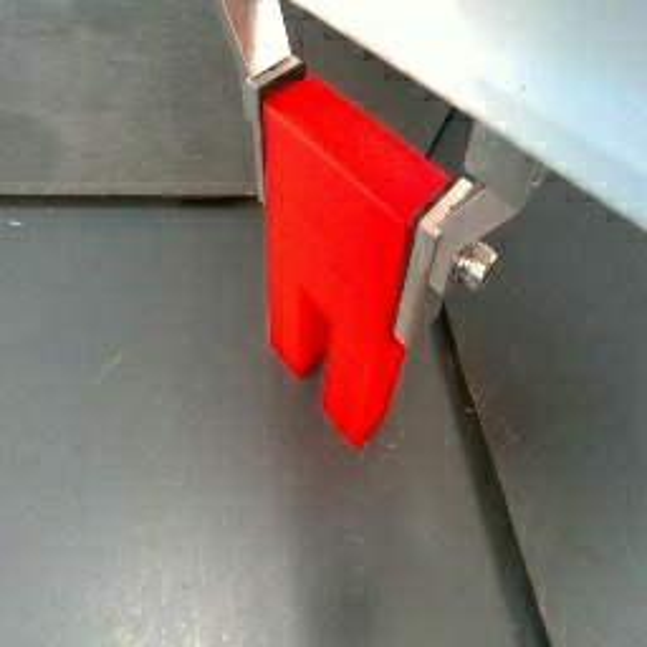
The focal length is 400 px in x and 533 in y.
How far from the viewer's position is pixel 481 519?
172 mm

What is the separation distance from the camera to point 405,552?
0.163m

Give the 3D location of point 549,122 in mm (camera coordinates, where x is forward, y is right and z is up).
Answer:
(65, 39, 25)

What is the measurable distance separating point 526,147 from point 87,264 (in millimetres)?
230

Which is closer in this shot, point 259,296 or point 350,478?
point 350,478

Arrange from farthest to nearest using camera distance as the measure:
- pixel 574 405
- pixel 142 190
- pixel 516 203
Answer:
1. pixel 142 190
2. pixel 574 405
3. pixel 516 203

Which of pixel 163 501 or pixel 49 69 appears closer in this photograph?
pixel 163 501

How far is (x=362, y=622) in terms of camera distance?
5.91 inches

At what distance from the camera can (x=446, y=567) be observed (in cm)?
16.2

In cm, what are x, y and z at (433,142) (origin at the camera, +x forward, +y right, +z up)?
(26.6, 7.9, 9.3)

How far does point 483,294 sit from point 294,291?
10.1 centimetres

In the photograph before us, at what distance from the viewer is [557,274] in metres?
0.181

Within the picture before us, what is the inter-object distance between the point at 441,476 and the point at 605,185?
0.136 m

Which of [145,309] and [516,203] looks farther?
[145,309]

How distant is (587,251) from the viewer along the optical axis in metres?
0.176

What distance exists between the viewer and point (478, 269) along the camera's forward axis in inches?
4.15

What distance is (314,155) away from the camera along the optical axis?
0.417 feet

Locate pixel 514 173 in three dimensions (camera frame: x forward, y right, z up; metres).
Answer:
(0.089, 0.045, 0.026)

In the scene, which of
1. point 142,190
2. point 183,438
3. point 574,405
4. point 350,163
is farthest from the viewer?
point 142,190

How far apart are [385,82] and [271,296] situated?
0.142 metres

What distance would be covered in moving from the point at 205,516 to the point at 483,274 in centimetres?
12.9

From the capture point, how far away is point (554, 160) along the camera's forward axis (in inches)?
2.65

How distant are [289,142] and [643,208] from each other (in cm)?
10.0
